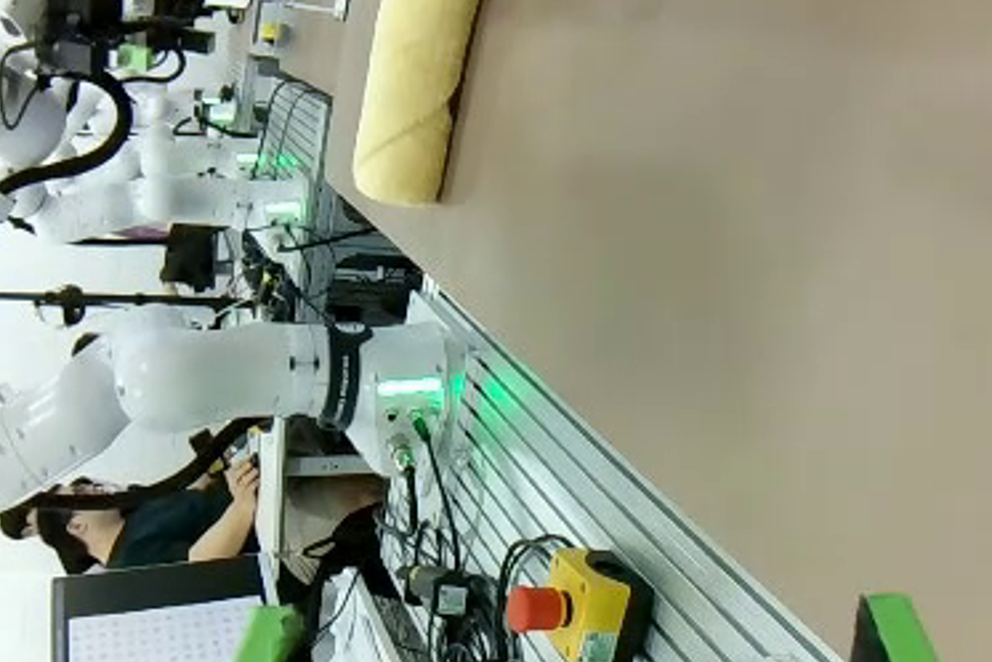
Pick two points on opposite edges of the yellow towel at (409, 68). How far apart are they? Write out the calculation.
Actual span ≈ 7.4 cm
Edge pixels: (370, 60), (459, 79)
Span in pixels = √((459 - 370)² + (79 - 60)²) = 91 px
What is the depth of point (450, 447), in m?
1.156
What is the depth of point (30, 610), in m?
3.695
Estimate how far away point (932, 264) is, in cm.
32.9
